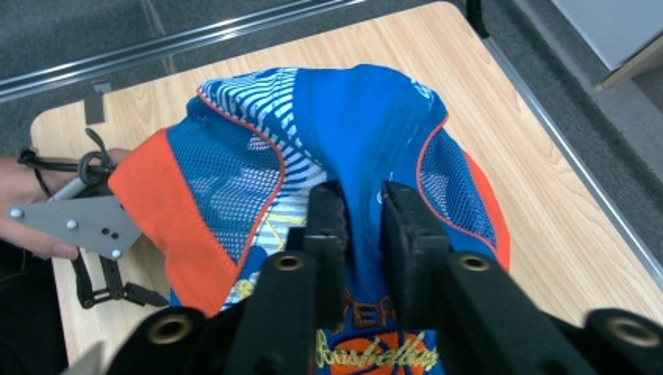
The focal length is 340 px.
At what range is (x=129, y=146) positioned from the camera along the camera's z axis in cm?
39.7

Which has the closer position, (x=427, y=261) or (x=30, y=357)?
(x=427, y=261)

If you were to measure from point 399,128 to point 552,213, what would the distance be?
14.28 inches

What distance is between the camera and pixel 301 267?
0.225ft

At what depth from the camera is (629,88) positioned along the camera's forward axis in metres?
1.271

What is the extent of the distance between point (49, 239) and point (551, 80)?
4.964 feet

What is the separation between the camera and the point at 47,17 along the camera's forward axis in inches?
46.72

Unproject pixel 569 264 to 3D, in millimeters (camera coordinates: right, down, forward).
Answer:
(273, 89, 385)

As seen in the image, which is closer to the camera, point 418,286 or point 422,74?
point 418,286

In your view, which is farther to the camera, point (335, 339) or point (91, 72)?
point (91, 72)

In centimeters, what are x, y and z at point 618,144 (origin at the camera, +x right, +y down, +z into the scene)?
(100.6, -14.9, 118.0)

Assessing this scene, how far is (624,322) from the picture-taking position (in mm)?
56

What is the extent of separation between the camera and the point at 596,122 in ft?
3.960

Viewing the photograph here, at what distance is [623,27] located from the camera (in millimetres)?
1127

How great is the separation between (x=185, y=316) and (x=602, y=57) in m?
1.608

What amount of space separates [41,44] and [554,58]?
1.849 metres

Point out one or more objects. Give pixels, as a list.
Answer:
- cap (368, 117)

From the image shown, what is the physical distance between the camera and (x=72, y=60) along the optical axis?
1.130 m
